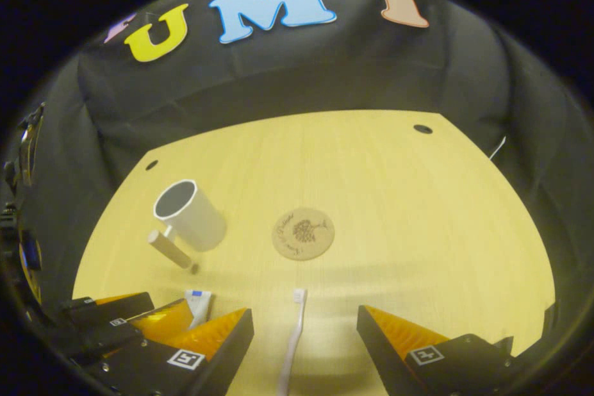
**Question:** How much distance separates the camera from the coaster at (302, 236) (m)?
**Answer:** The camera is 0.307 m from the coaster at (302, 236).

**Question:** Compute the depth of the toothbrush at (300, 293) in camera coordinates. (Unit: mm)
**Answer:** Somewhere near 249 mm.

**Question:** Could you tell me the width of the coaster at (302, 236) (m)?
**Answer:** About 0.095 m across.

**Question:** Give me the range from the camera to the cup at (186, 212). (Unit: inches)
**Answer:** It's about 9.5 in away.

